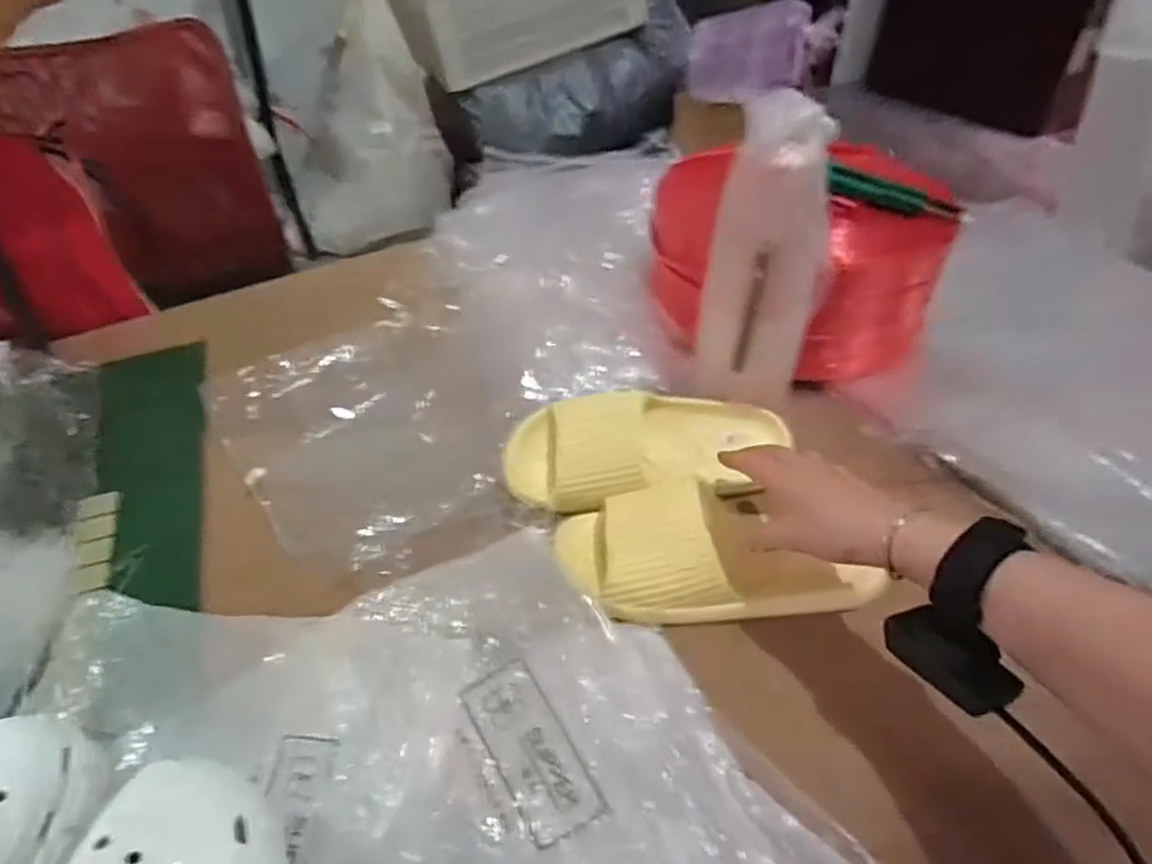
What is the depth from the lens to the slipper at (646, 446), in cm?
59.0
